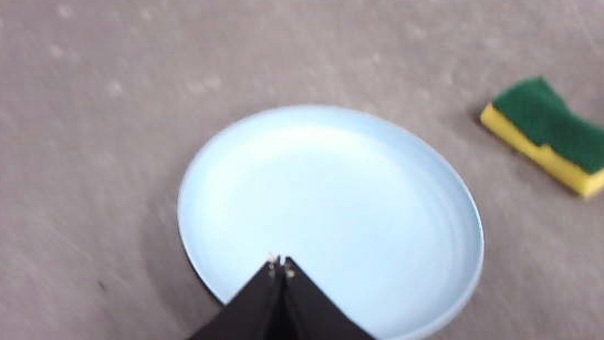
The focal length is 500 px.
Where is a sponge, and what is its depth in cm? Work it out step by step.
Location: (558, 134)
Endpoints: (536, 164), (573, 113)
Size in the image = √((573 - 536)² + (164 - 113)²) = 63 px
Physical size ≈ 4.9 cm
Distance = focal length × physical size / size in the image = 500 × 4.9 / 63 = 38.9 cm
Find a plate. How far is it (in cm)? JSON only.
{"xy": [330, 219], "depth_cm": 35.4}
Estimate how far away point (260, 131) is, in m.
0.390
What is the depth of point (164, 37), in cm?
51.1
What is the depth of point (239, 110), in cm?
43.9
